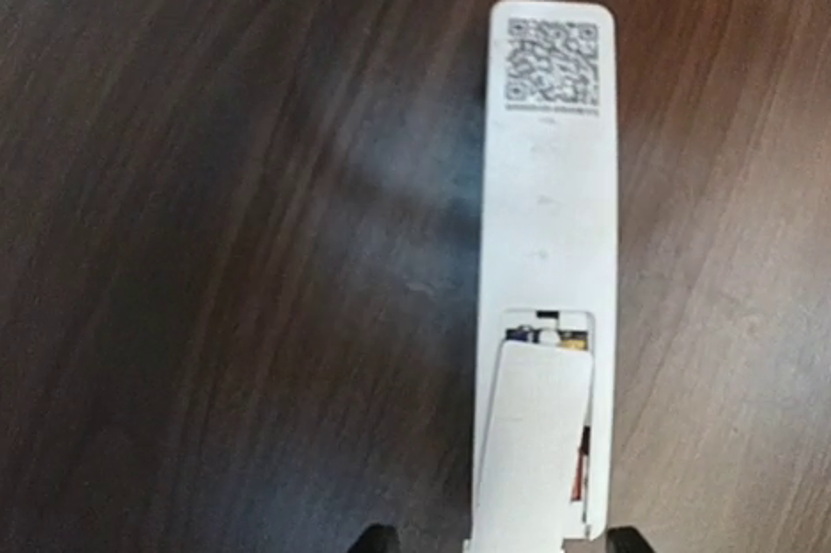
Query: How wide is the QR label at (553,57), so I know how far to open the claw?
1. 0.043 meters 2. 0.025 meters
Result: 2. 0.025 meters
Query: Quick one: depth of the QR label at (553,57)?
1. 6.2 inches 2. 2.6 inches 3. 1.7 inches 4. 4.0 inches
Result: 1. 6.2 inches
